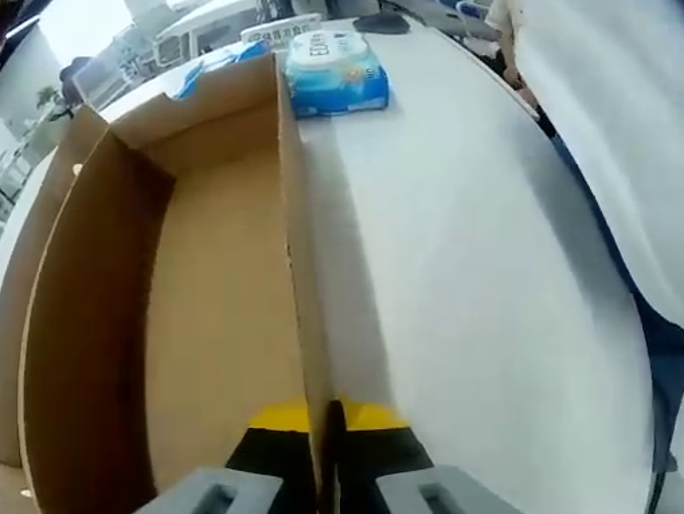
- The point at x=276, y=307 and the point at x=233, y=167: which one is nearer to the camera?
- the point at x=276, y=307
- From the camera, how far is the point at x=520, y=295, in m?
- 0.154 meters
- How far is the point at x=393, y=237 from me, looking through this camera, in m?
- 0.182 meters
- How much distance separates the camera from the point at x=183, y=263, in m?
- 0.190 meters
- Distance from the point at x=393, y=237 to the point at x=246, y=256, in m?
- 0.099 meters
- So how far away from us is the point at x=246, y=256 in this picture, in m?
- 0.185 meters
